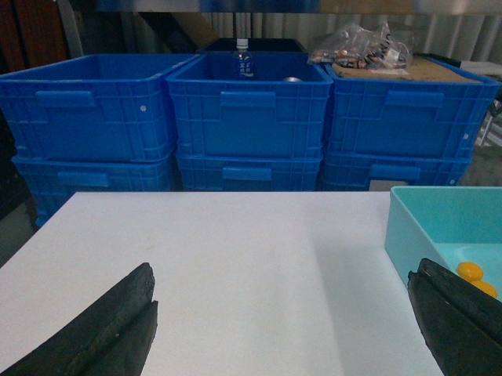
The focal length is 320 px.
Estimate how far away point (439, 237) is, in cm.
49.3
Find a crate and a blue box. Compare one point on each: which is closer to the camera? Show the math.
Crate: pixel (267, 117), depth ≈ 61.6 cm
Blue box: pixel (202, 172), depth ≈ 68.6 cm
Comparison: 61.6 < 68.6
Answer: crate
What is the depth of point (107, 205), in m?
0.595
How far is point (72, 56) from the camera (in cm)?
87.7
